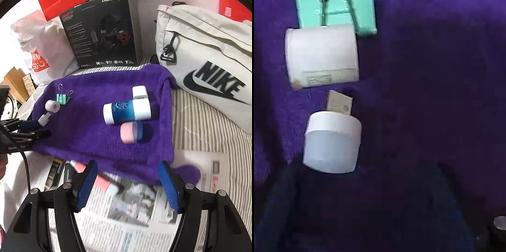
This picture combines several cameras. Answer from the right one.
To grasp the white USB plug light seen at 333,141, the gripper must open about 0.022 m.
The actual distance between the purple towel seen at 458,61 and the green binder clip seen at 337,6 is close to 0.073 m.
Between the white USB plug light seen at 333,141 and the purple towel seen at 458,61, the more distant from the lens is the purple towel.
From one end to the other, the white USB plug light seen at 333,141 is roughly 0.035 m.
